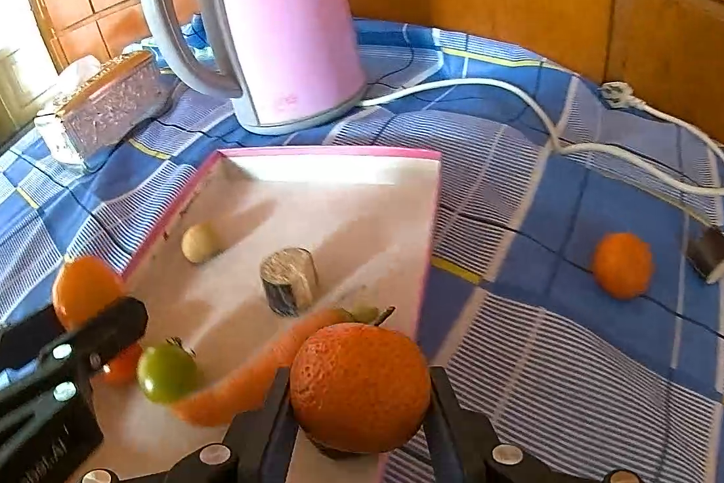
### From this photo, how wide is the orange located at (359, 378), in millimetres?
35 mm.

### From the orange located at (359, 378), how far is the carrot located at (242, 390), in millimetres?
109 mm.

### What's the depth to the orange located at (359, 378), in millimetres?
94 mm.

### Let me know the depth of the carrot. Answer in millimetres.
182 mm.

